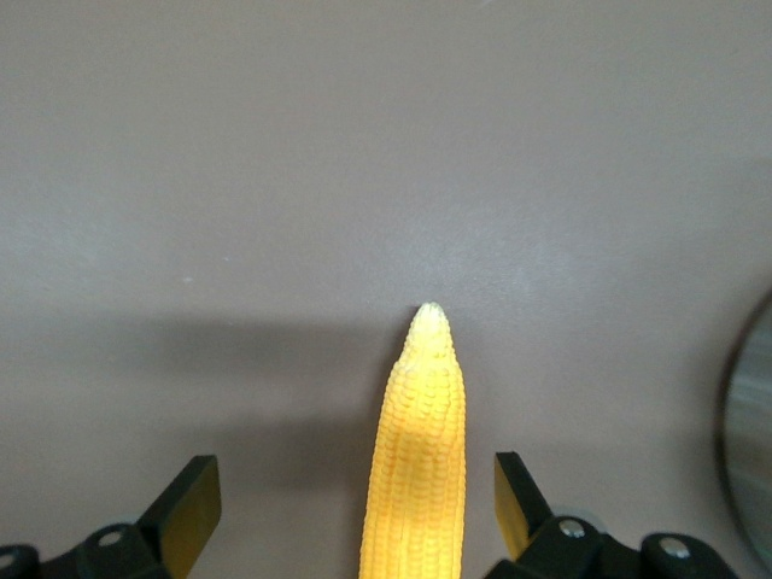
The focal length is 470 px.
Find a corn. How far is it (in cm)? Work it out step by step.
Position in the image: (414, 518)
Edge pixels: (377, 440), (464, 446)
Size in pixels = sqrt((464 - 377)^2 + (446 - 440)^2) = 87 px
Real size ≈ 4.0 cm
Distance from the camera = focal length * real size / size in pixels = 470 * 4.0 / 87 = 21.6 cm
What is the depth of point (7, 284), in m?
0.25
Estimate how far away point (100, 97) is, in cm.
25.0
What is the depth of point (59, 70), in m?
0.25
